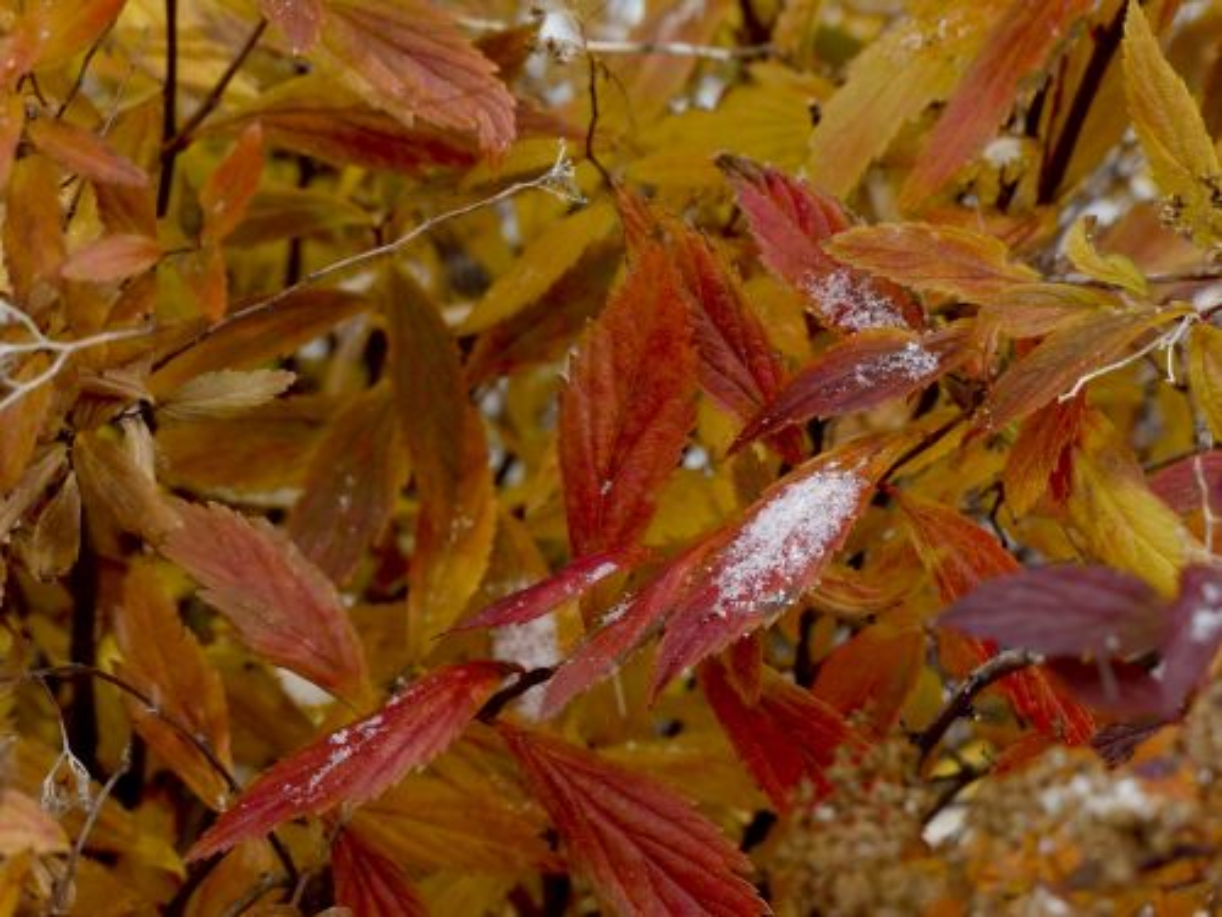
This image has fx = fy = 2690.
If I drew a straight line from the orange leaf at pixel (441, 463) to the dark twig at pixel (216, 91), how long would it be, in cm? 7.5
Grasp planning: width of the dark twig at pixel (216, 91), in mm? 2
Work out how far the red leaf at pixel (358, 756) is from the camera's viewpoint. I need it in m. 0.366
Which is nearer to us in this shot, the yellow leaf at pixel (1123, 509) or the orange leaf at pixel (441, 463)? yellow leaf
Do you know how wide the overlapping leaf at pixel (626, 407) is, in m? 0.019
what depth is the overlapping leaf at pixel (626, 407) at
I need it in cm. 39.1
